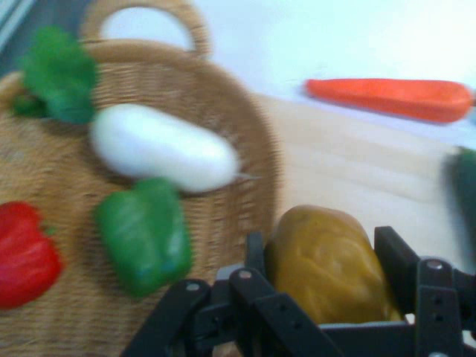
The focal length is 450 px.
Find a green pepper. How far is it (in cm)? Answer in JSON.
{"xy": [145, 234], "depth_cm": 33.3}
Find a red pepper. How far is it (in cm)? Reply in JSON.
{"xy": [27, 253], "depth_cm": 32.2}
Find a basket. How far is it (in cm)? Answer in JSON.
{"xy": [245, 156], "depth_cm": 39.5}
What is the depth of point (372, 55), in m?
0.499
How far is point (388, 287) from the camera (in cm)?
15.5
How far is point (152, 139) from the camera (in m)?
0.368
